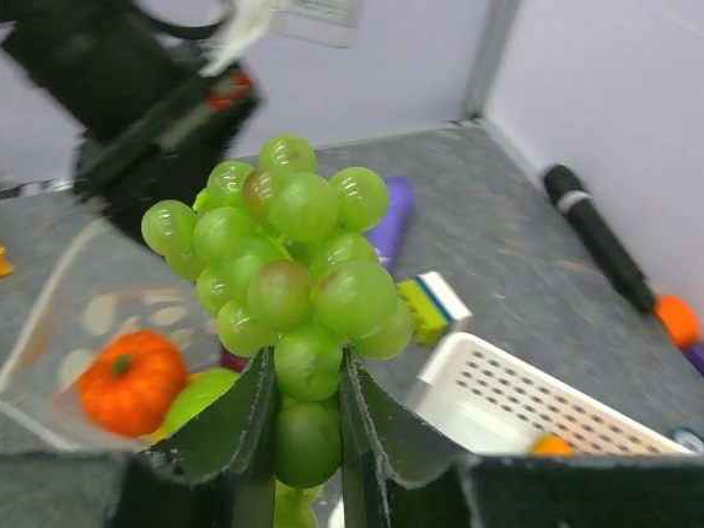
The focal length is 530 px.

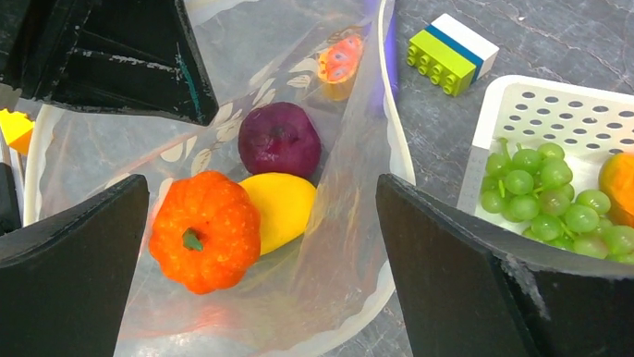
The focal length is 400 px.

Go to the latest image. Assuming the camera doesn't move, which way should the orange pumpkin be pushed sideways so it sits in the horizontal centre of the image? right
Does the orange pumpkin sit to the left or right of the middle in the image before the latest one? left
